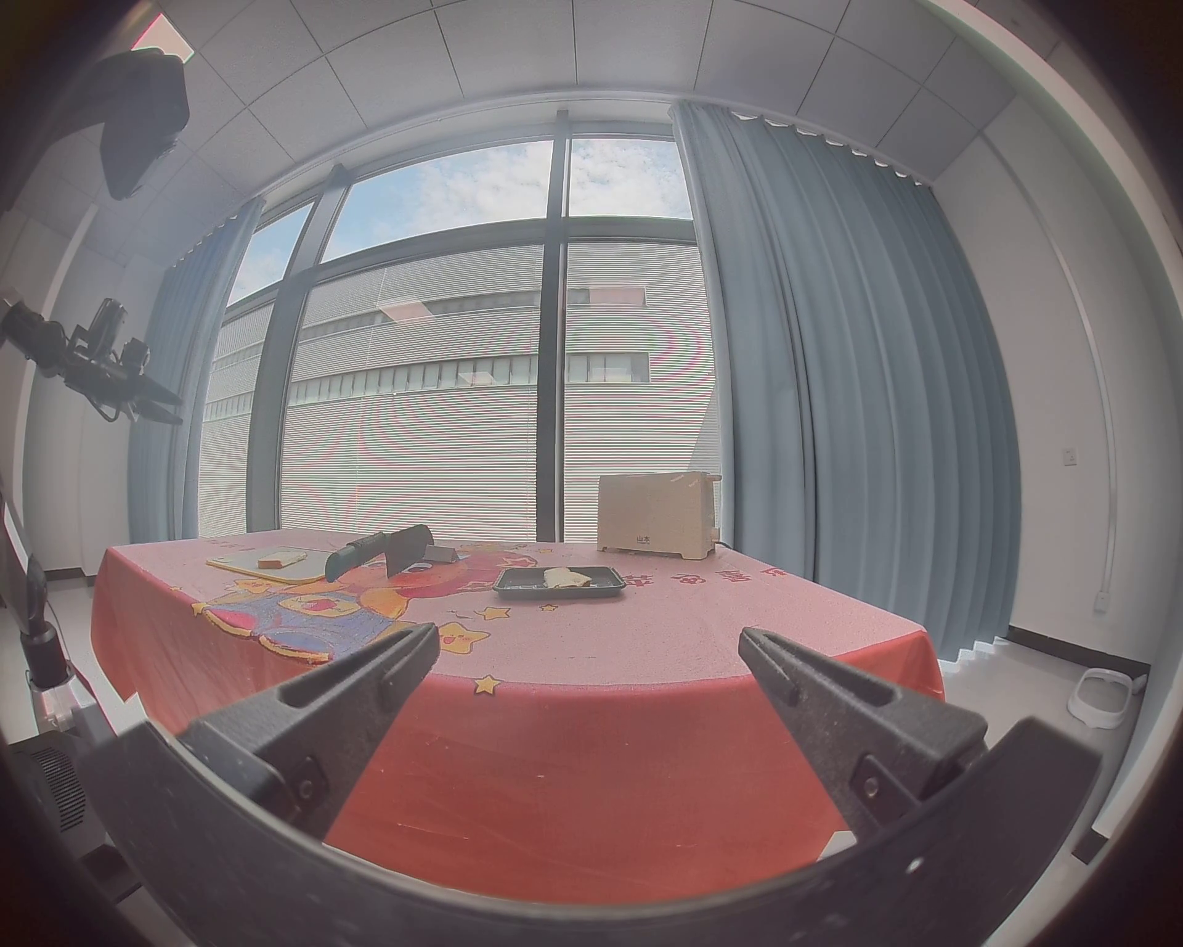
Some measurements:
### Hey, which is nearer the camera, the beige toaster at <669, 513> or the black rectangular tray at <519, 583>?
The black rectangular tray

